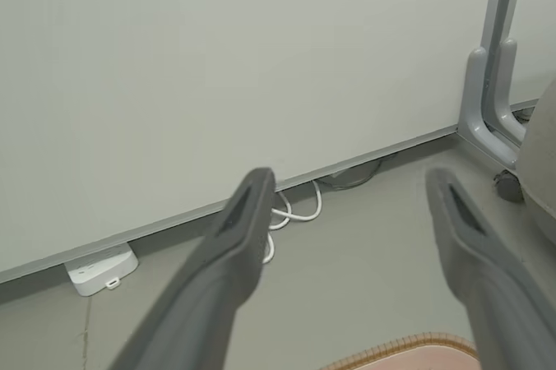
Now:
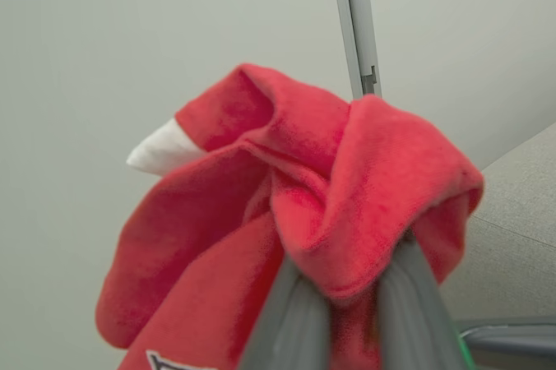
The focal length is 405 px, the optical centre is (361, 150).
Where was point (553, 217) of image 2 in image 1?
out of view
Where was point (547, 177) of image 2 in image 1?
out of view
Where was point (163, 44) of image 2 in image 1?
out of view
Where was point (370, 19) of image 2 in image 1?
out of view
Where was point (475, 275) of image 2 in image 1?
out of view
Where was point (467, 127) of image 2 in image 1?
out of view
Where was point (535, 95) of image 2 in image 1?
out of view
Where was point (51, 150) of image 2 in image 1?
out of view
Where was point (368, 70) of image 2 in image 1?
out of view
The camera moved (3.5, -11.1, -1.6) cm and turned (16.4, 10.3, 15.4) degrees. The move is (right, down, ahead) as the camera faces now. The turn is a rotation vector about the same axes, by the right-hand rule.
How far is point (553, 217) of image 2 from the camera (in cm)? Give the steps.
Match in image 1: out of view, so can't triangulate
Depth ≈ 48.9 cm
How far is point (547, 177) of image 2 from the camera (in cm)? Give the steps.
Match in image 1: out of view, so can't triangulate
Depth ≈ 56.2 cm
